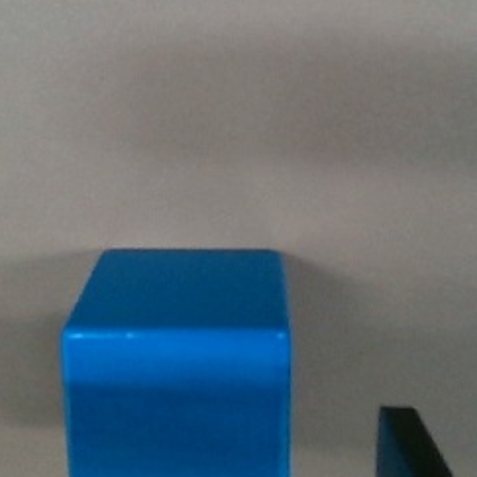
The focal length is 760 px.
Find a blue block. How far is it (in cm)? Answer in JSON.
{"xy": [175, 342], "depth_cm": 15.5}
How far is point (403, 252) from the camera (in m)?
0.201
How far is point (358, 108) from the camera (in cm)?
19.3
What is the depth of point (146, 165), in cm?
19.7
